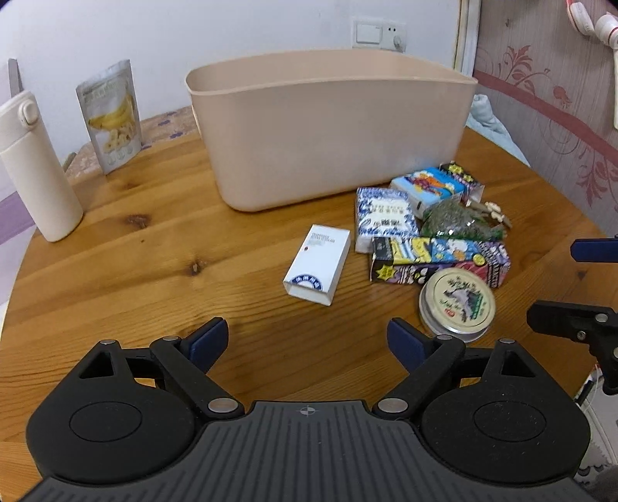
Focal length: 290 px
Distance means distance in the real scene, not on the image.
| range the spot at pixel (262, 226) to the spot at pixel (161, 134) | 33.7 centimetres. |
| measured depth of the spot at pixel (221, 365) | 16.4 centimetres. |
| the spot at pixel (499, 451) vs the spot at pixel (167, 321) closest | The spot at pixel (499, 451). |
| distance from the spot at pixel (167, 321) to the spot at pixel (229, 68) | 30.9 centimetres. |
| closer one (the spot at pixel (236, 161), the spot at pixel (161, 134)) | The spot at pixel (236, 161). |
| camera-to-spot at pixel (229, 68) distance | 30.4 centimetres. |
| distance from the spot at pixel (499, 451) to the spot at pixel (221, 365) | 15.9 centimetres. |
